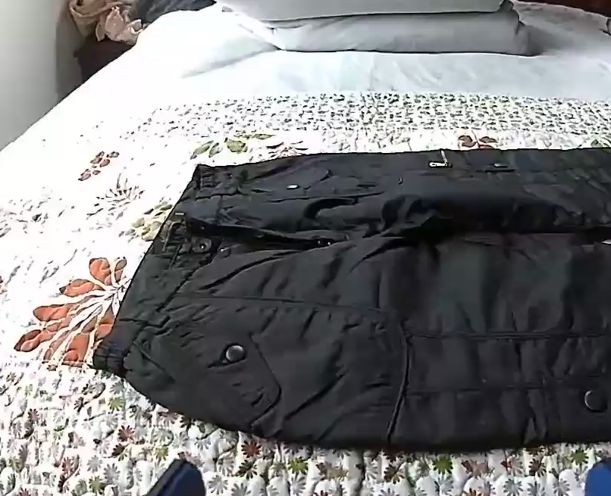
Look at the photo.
is pixel (341,475) behind pixel (64,413) depth-wise
no
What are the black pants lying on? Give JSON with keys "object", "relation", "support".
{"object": "black pants", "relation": "on", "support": "floral quilt"}
does the camera sit more than 24 centimetres from the flowered quilt located at (37,263)
yes
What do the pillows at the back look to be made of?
They look like soft stuffed pillows with light-coloured fabric covers.
Please report the distance between the lens and pixel (352,256). Use cm. Round it. Write numbers in words.
forty-three centimetres
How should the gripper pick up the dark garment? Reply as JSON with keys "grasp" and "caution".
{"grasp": "pinch a fold of fabric at the waistband", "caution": "don't catch the bedding underneath, and avoid gripping on the buttons"}
